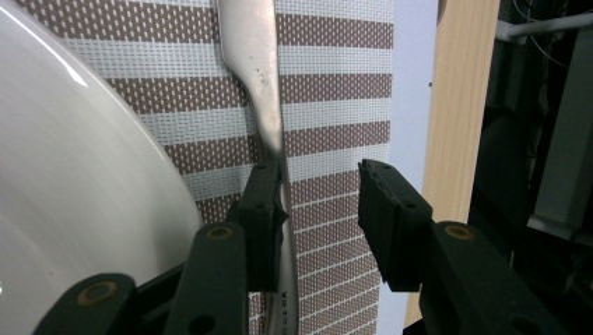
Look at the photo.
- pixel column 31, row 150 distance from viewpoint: 0.065 m
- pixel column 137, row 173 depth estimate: 0.073 m
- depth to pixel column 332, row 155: 0.140 m
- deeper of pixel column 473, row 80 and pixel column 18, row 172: Pixel column 473, row 80
